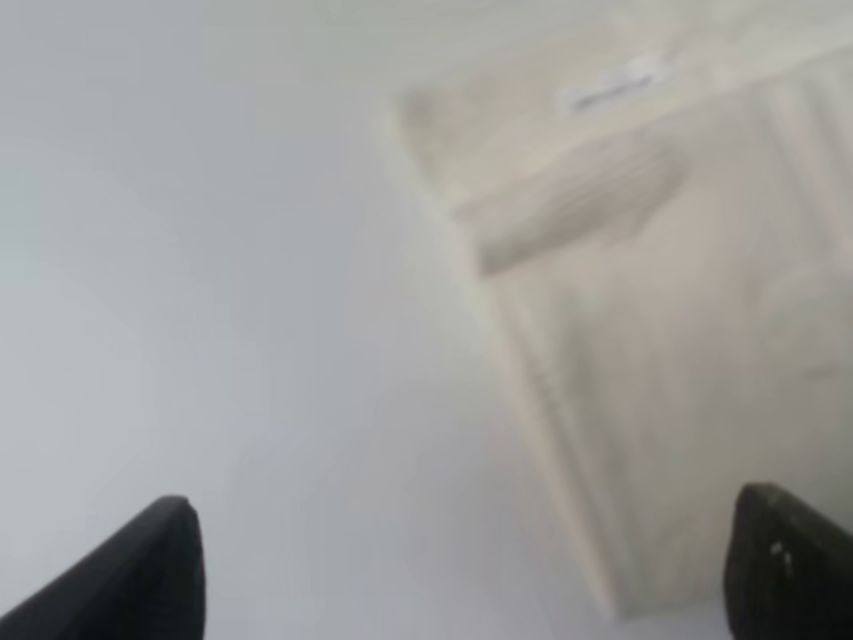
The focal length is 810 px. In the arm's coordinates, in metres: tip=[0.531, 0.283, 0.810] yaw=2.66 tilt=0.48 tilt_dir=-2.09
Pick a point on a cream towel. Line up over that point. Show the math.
Cream towel: at (667, 334)
Where the gripper would land: (440, 466)
Gap right in the image: about 0.057 m
Gap up in the image: about 0.033 m
Image right, in the arm's axes = (cos(yaw), sin(yaw)) = (cos(2.66), sin(2.66)) = (-0.886, 0.463)
Image up, in the arm's axes = (-sin(yaw), cos(yaw)) = (-0.463, -0.886)
Move = gap right * image right + gap up * image up = 0.057 * (-0.886, 0.463) + 0.033 * (-0.463, -0.886) = (-0.066, -0.003) m
New position = tip + move = (0.531, 0.283) + (-0.066, -0.003) = (0.465, 0.280) m
Distance to move = sqrt((-0.066)^2 + (-0.003)^2) = 0.066 m
Already lined up (within 0.02 m)? 0.066 >= 0.02, so no
